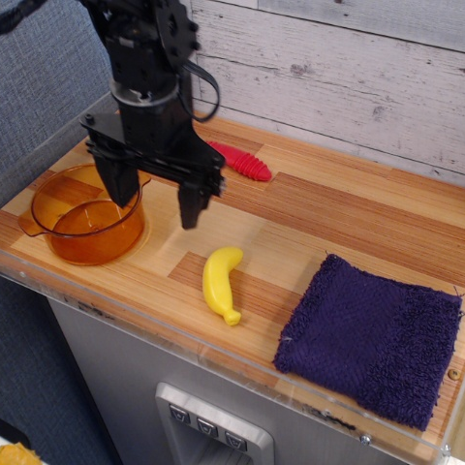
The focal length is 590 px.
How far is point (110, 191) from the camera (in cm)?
42.0
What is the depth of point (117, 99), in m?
0.340
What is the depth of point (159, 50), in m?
0.324
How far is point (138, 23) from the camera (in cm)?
32.7
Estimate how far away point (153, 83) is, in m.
0.333
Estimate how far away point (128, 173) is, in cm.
42.4
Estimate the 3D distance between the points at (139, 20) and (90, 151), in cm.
11.5
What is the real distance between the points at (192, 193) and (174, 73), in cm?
8.2
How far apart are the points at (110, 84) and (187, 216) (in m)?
0.105
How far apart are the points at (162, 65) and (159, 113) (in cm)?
3.0
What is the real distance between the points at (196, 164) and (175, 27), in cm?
8.6
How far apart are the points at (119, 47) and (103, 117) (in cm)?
8.2
